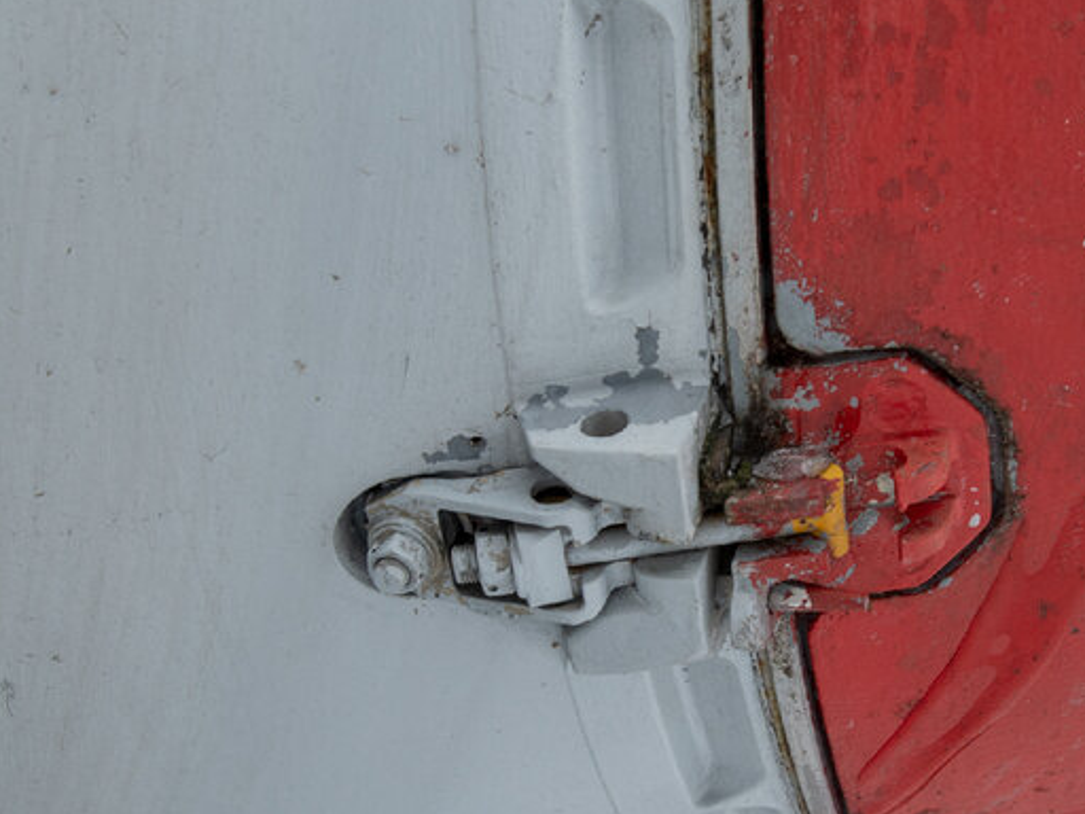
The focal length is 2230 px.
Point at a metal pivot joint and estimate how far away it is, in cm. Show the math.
Pixel: (679, 535)
Opposite edges: (367, 560), (988, 463)
Size in pixels = √((988 − 367)² + (560 − 463)²) = 629 px
Physical size ≈ 34.0 cm
Depth = focal length × physical size / size in pixels = 2230 × 34.0 / 629 = 120.5 cm
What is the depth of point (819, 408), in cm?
121.0
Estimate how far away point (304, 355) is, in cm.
116.9
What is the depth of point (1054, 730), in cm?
136.6
